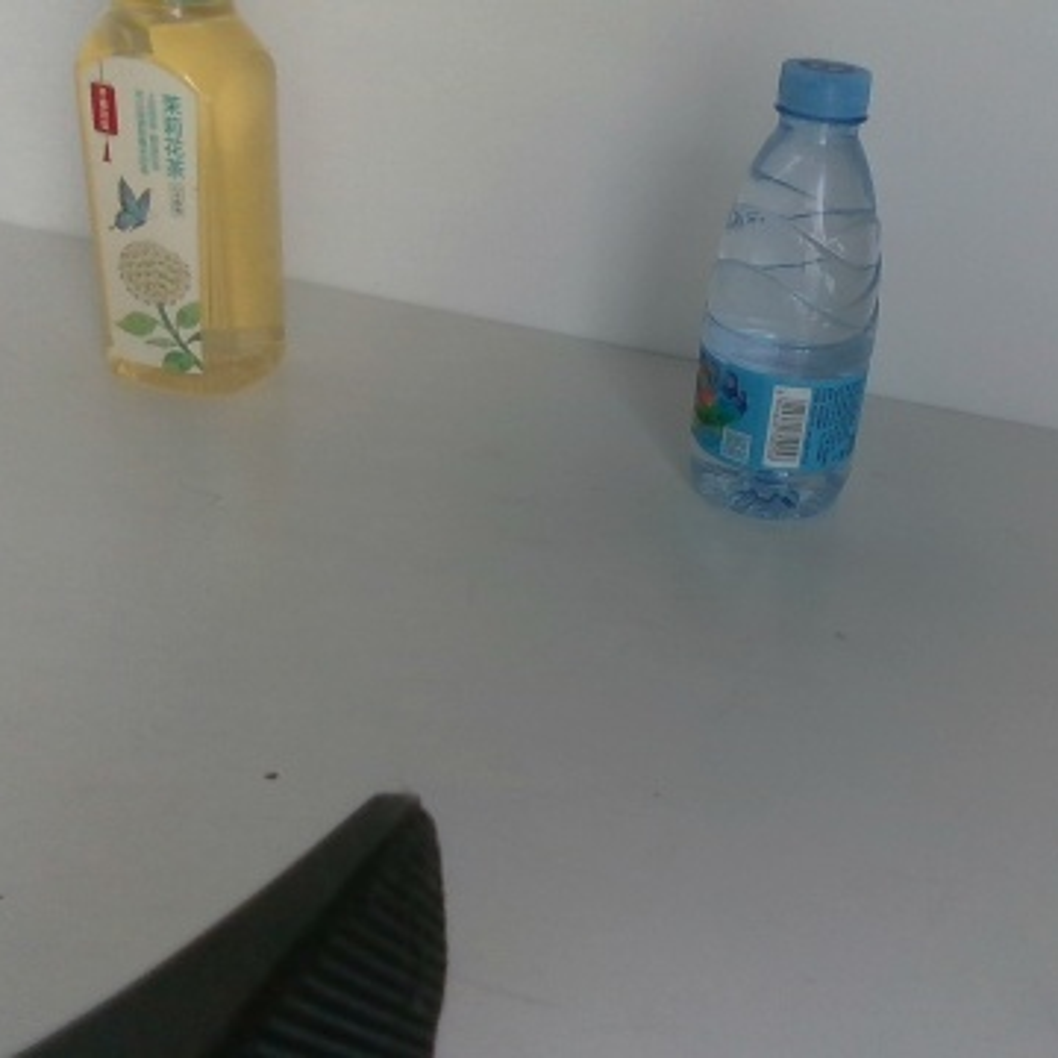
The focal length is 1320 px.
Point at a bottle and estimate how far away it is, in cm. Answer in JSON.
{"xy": [792, 318], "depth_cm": 48.3}
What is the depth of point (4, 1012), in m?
0.280
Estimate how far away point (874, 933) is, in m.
0.334
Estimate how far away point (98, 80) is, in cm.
49.5
